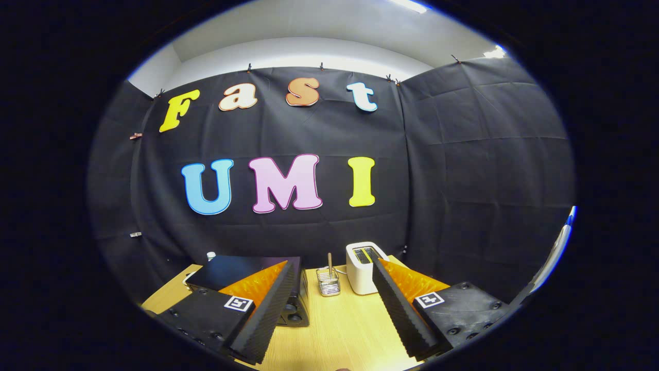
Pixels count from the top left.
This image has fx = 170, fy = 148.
Please tell me the depth of the wooden stick at <330, 261> as seen from the camera. Round it. 0.61 metres
Please tell me the depth of the white pop-up toaster at <362, 272> as seen from the camera. Round it. 0.46 metres
Please tell me the depth of the black cloth wall at <463, 181> as seen from the camera. Round it. 0.70 metres
Please tell me the depth of the black toaster oven at <241, 267> as seen from the camera. Round it. 0.40 metres
